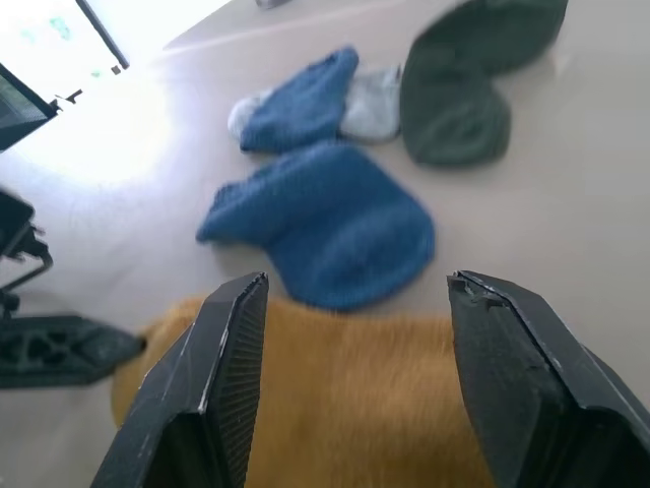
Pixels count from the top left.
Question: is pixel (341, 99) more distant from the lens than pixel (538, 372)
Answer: yes

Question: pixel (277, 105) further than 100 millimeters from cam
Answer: yes

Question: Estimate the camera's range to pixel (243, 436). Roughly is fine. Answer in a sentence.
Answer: The range from the camera to pixel (243, 436) is 72 millimeters.

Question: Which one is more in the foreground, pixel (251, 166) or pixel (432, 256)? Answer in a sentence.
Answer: Between pixel (251, 166) and pixel (432, 256), the one that comes first in depth is pixel (432, 256).

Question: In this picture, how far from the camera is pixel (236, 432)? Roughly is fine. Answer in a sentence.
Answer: The z-distance from the camera to pixel (236, 432) is 68 millimeters.

